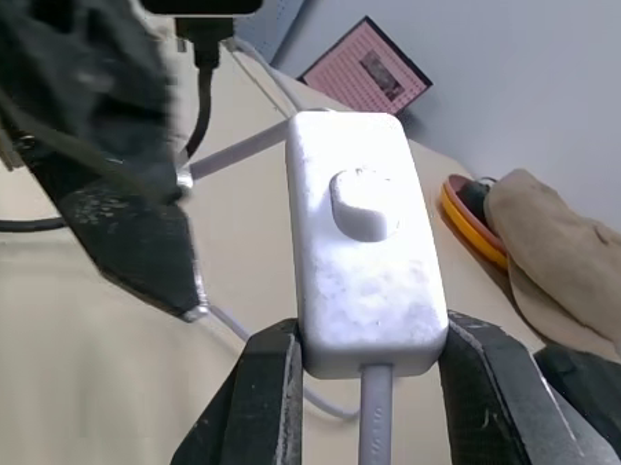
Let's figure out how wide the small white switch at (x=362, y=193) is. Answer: 1.2 cm
